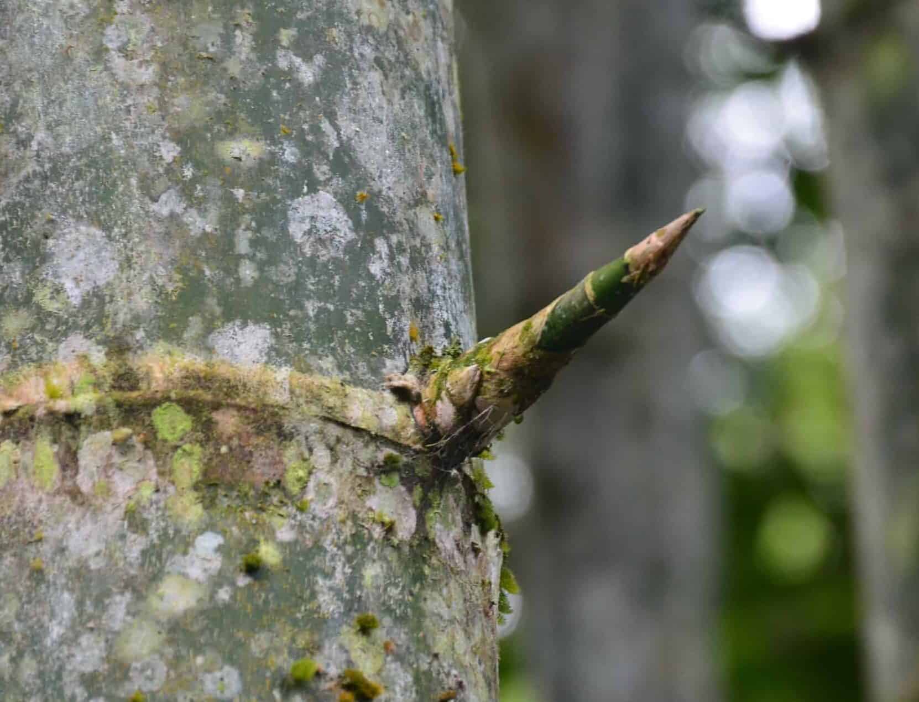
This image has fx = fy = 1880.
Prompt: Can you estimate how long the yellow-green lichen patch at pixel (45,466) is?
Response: Estimated 1.2 centimeters.

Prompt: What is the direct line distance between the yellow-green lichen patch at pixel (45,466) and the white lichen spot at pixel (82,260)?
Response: My estimate is 4.7 centimeters.

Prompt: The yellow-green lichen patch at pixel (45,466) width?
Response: Around 0.5 centimeters, I'd say.

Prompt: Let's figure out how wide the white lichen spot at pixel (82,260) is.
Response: Around 1.5 centimeters, I'd say.

